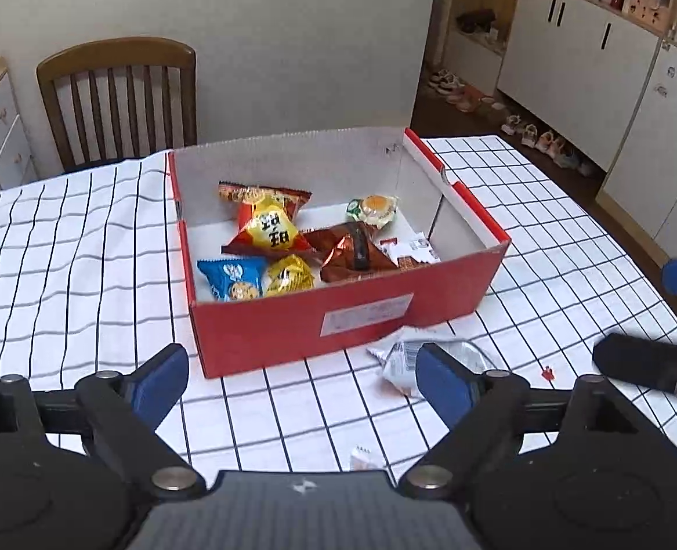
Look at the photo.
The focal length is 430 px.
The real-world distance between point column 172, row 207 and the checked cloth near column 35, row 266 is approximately 185 millimeters.
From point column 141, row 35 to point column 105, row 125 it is 282 millimeters.
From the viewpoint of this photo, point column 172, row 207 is 503 millimeters away.
